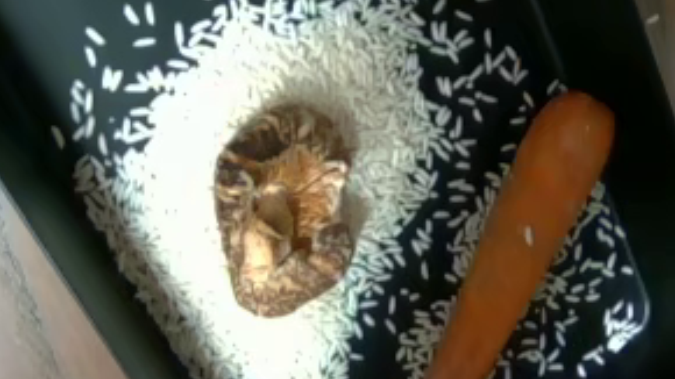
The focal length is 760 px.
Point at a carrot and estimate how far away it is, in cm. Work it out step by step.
Pixel: (508, 256)
Edges: (473, 257), (539, 286)
Apparent size = sqrt((539 - 473)**2 + (286 - 257)**2) = 72 px
Real size ~ 2.5 cm
Depth = focal length * real size / apparent size = 760 * 2.5 / 72 = 26.4 cm
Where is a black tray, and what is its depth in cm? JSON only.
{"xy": [22, 1], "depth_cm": 21.6}
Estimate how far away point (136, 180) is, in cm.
23.4
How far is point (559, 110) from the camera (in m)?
0.253
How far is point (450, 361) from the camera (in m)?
0.264
